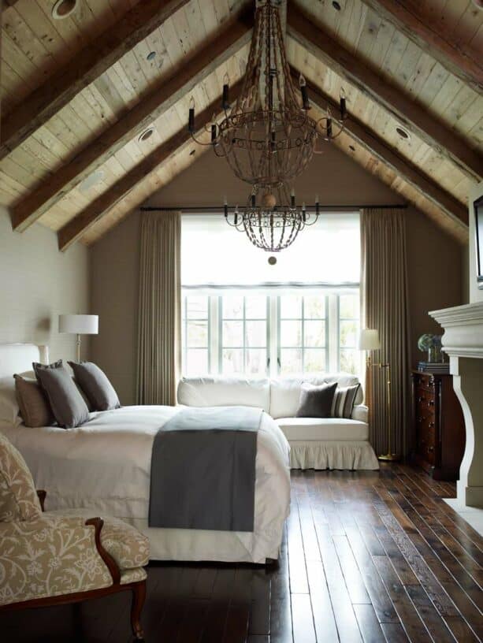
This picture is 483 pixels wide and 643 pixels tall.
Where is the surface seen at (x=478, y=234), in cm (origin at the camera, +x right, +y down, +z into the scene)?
(194, -71, 517)

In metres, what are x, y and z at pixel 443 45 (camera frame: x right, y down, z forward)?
(1.31, -1.79, 4.09)

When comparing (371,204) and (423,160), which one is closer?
(423,160)

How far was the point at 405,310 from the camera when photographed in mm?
7242

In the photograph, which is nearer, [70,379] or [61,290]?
[70,379]

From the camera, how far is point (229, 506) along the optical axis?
374cm

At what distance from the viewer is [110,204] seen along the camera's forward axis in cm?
649

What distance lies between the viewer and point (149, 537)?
12.5 ft

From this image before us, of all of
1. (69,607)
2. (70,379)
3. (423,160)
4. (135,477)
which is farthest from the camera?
(423,160)

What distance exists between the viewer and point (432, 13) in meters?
4.06

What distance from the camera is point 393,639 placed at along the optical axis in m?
2.75

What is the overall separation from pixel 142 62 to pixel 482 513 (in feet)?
14.1

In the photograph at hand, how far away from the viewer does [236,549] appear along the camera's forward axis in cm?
378

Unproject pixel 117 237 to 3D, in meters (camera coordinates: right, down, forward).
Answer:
(-1.48, -1.01, 7.57)

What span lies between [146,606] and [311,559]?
111cm

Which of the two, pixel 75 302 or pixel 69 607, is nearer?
pixel 69 607

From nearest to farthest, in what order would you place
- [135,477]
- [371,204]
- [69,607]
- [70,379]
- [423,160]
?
[69,607] → [135,477] → [70,379] → [423,160] → [371,204]

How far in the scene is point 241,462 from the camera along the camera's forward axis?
3.81 m

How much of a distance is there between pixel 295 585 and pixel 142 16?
3.76 meters

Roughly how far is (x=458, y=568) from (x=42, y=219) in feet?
15.0

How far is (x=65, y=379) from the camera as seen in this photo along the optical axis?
14.6 ft

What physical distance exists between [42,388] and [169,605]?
1.83m

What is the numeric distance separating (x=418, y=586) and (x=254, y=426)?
1.37 metres
